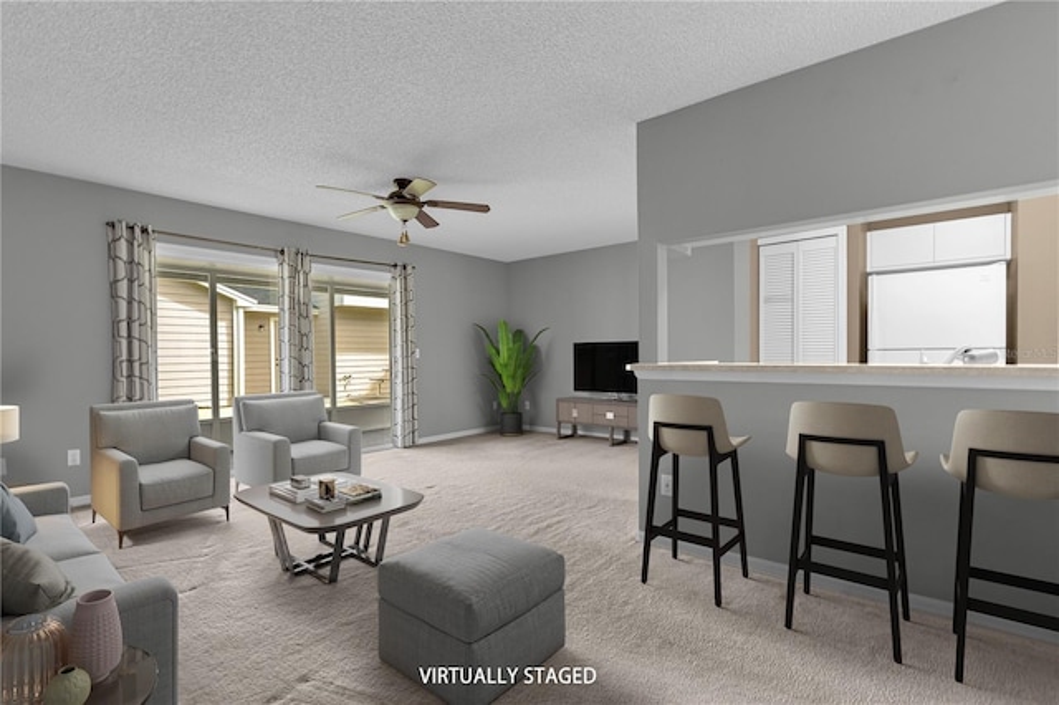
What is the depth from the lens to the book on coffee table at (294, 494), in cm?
292.1
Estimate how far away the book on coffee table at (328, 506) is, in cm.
270.1
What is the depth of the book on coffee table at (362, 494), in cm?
287.5
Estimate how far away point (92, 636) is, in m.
1.146
